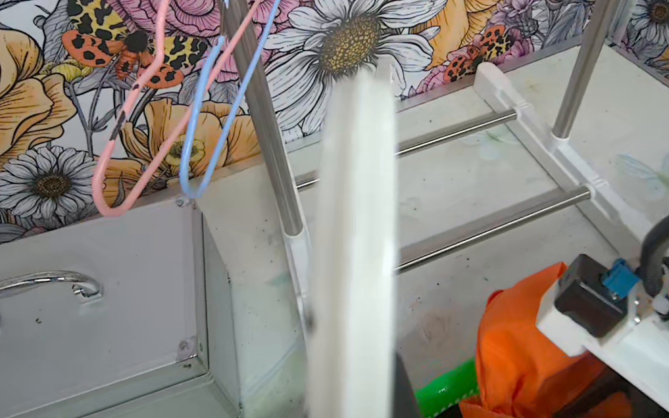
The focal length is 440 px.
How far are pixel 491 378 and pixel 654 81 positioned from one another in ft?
2.173

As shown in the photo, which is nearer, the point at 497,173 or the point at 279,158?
the point at 279,158

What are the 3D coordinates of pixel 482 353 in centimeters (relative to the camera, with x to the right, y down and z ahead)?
(11.5, 10.1, 35.3)

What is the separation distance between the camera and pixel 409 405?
0.272 ft

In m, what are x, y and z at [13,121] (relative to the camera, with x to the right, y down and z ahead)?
(-0.376, -0.101, 0.540)

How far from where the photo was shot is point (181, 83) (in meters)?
0.584

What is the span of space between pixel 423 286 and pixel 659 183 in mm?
376

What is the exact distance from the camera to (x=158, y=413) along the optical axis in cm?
41.5

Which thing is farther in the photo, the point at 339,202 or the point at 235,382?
the point at 235,382

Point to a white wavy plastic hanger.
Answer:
(354, 231)

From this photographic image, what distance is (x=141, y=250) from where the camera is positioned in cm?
42.2

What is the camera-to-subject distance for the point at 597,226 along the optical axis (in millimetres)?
566

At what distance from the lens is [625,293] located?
24.9cm

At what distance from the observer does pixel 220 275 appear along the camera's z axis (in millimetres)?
521

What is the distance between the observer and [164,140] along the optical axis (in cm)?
63.8

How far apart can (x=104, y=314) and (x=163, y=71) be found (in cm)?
29.9

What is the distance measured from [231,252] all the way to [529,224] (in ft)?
1.302

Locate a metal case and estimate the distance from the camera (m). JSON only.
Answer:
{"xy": [33, 338], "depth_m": 0.386}

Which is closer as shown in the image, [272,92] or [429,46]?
[272,92]
